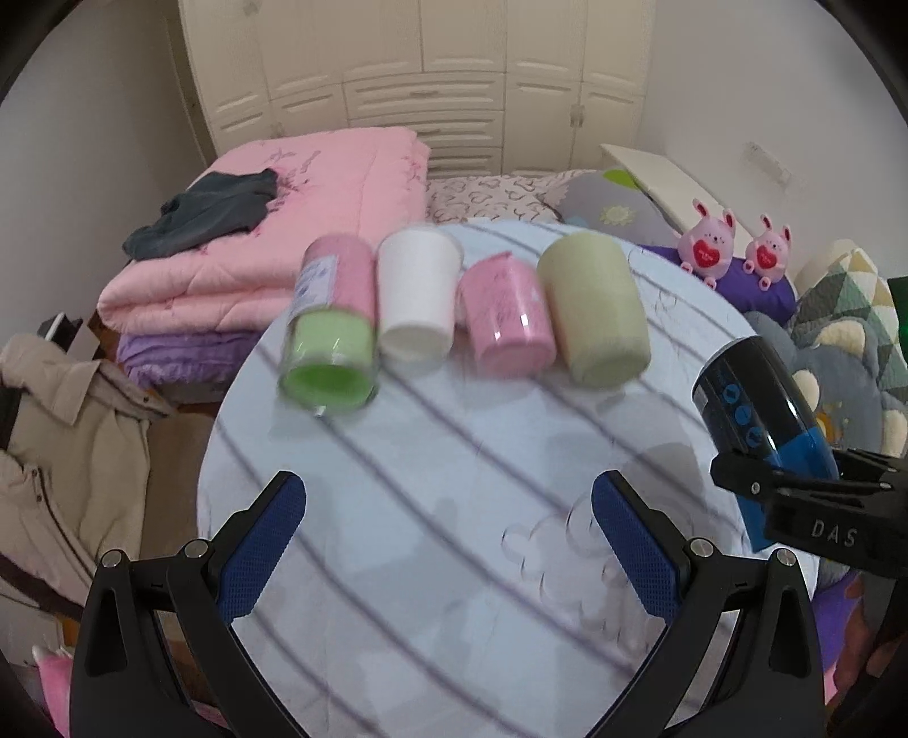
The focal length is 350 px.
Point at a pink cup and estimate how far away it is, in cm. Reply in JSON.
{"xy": [503, 301], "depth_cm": 22.2}
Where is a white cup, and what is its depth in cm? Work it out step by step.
Position in the image: (420, 260)
Edges: (378, 293), (455, 293)
Span in the image = 455 - 378 = 77 px
Actual span ≈ 5.4 cm
Depth = focal length × actual span / span in the image = 350 × 5.4 / 77 = 24.5 cm
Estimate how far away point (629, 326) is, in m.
0.206
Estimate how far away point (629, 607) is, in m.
0.157
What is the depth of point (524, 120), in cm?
143.5
